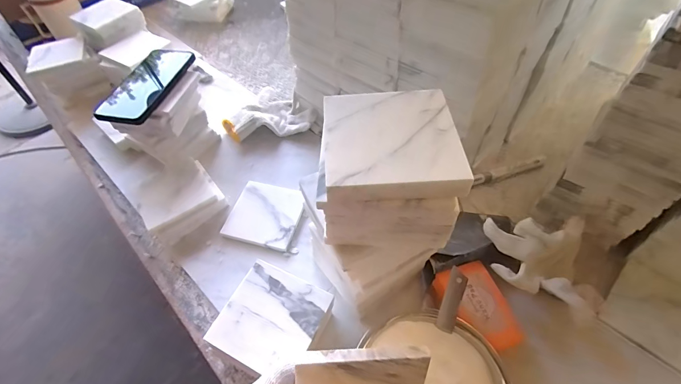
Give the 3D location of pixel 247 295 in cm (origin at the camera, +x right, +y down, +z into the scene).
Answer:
(-10.2, 11.3, 37.9)

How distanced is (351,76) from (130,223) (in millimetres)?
407

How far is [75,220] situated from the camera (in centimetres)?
152.3

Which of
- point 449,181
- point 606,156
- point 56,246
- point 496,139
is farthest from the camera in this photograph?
point 56,246

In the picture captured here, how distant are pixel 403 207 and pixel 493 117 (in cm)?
30.9

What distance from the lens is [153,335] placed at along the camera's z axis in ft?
4.094

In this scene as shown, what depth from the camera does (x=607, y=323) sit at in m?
0.410

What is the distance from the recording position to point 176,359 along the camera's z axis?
3.868ft

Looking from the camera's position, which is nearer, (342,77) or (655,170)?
(655,170)

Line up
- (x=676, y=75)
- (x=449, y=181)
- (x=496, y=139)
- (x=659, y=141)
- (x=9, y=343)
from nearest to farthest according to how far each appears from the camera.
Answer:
(x=449, y=181)
(x=676, y=75)
(x=659, y=141)
(x=496, y=139)
(x=9, y=343)

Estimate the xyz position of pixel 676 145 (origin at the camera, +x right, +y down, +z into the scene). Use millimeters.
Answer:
(322, -44, 350)

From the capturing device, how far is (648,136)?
36.2cm

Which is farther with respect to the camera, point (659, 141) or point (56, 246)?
point (56, 246)

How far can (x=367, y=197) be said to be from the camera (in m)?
0.250

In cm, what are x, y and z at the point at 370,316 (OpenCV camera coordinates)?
(3.5, 14.8, 41.8)

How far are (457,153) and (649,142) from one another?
0.837ft

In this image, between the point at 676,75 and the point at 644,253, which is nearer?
the point at 676,75

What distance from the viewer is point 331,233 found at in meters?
0.289

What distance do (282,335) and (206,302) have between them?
0.152 meters

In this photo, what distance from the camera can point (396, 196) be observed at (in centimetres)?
24.9

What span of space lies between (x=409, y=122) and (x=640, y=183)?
0.989ft

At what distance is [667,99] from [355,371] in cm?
37.2

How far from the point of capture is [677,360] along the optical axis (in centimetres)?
38.6
